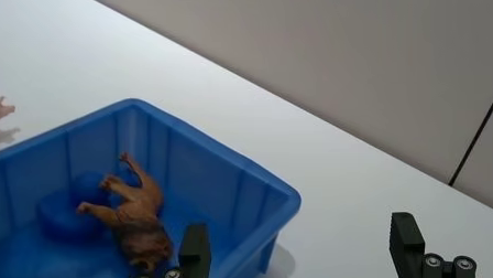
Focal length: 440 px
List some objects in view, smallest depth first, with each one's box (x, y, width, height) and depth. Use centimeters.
brown lion figurine: [77, 152, 96, 120]; 30.6 cm
blue round object: [36, 191, 70, 52]; 31.5 cm

